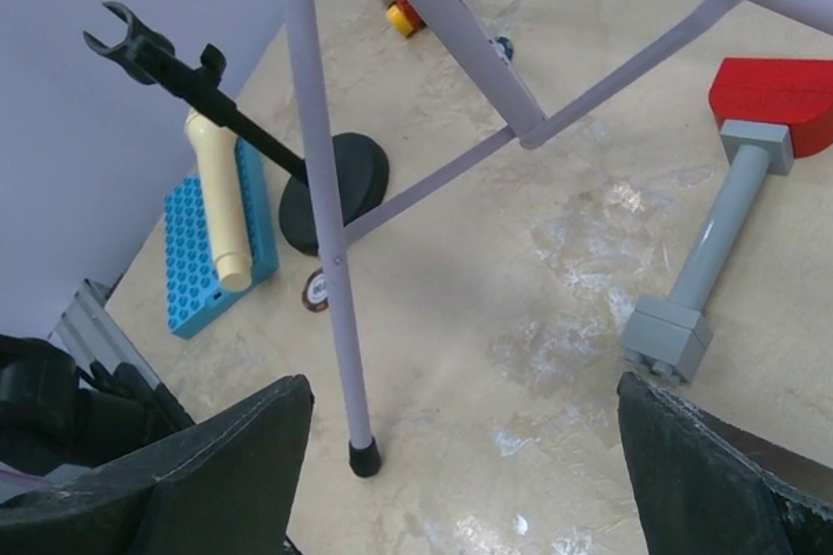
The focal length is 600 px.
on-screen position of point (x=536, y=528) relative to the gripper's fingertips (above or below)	Below.
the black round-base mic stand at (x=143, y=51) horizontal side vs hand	Left.
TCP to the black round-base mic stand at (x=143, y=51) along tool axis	301 millimeters.
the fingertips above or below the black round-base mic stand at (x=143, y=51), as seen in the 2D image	Below.
